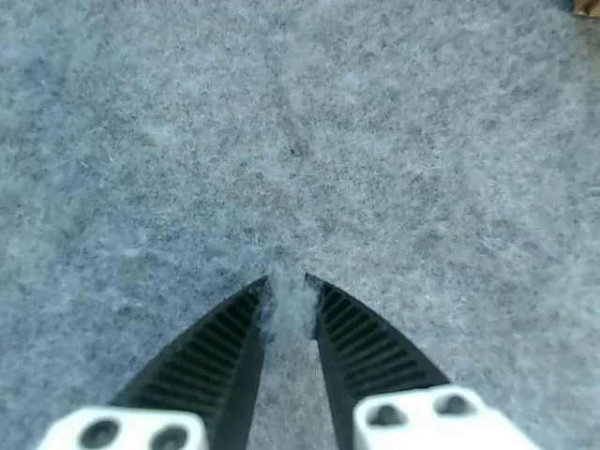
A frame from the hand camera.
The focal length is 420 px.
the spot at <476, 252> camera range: 136 millimeters
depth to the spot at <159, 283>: 140 millimeters
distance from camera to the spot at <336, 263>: 138 millimeters
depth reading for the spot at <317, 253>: 139 millimeters
